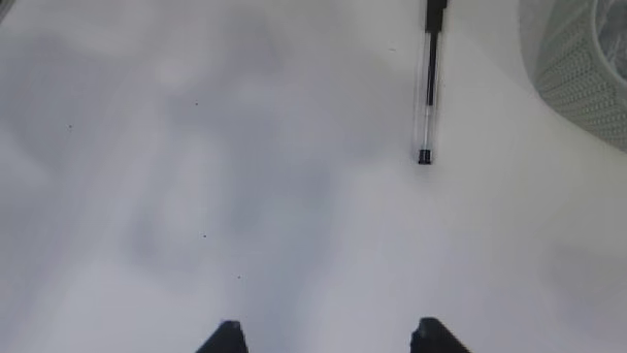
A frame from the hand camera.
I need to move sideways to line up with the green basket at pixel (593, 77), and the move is thirteen centimetres to the right.
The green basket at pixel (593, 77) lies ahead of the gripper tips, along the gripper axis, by fifteen centimetres.
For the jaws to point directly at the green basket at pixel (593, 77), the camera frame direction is up.
